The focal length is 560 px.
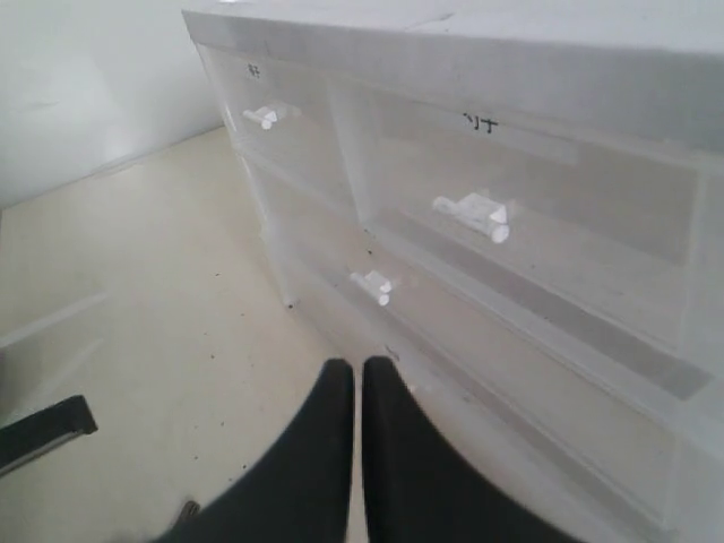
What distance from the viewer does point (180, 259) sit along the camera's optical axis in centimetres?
57.8

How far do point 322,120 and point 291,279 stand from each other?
0.209 m

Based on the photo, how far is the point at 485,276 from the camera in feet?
0.636

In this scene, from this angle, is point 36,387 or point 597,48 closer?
point 597,48

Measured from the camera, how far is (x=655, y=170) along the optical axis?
0.119 metres

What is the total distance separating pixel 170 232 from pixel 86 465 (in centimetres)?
31.5

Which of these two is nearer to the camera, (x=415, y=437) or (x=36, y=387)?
(x=415, y=437)

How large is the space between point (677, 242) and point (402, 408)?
7.6 centimetres

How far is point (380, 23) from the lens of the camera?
0.547 ft

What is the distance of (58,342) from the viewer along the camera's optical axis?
49.4cm

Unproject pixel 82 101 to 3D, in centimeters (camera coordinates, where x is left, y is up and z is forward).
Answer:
(37.1, 19.0, 74.8)

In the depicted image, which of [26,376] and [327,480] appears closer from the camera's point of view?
[327,480]

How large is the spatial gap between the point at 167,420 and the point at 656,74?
0.372 metres

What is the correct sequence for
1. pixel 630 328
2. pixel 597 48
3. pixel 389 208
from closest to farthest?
pixel 597 48 → pixel 630 328 → pixel 389 208

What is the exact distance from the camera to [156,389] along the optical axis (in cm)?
41.5

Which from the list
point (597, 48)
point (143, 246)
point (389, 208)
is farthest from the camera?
point (143, 246)

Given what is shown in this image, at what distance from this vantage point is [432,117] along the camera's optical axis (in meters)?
0.174

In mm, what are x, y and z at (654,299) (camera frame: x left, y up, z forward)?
(-72, -13, 138)

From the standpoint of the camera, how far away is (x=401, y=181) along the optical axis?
210 mm

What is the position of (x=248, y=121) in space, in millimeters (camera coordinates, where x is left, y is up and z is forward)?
(64, 70, 319)

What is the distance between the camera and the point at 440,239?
0.208 m

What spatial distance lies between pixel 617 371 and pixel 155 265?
0.503 meters

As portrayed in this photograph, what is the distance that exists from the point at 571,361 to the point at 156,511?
26.4 centimetres
